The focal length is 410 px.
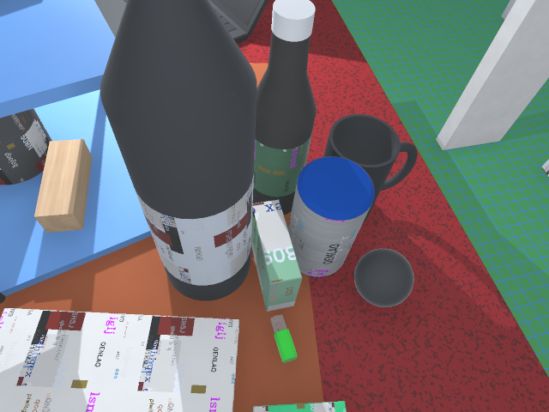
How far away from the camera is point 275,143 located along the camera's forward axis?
0.36 metres

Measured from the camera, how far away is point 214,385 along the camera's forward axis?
34.1cm

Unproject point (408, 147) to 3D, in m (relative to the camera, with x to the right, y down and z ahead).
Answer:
(0.134, -0.059, 0.406)

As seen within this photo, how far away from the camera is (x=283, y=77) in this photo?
0.32 metres

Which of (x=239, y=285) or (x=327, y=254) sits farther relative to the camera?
(x=239, y=285)

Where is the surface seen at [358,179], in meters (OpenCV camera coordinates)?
(0.071, -0.022, 0.343)

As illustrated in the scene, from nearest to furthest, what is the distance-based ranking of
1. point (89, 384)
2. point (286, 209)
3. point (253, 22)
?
1. point (89, 384)
2. point (286, 209)
3. point (253, 22)

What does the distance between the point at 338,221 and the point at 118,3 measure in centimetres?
55.4

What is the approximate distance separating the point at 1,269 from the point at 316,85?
17.71 inches

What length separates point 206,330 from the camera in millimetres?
365

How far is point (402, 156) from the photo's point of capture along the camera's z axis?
52.5cm

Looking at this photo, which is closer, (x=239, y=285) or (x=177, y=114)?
(x=177, y=114)

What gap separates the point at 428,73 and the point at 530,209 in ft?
2.65

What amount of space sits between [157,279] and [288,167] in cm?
17.4

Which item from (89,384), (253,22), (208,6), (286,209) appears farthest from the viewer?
(253,22)

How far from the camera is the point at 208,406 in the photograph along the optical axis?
1.089 ft

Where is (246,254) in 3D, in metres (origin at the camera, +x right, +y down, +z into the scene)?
(-0.026, 0.045, 0.373)

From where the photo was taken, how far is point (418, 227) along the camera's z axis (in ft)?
1.53

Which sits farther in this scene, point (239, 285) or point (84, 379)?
point (239, 285)

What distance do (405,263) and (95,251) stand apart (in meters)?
0.31

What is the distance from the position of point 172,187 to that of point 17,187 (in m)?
0.30

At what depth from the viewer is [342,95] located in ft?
1.91

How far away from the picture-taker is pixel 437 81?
193.4 centimetres
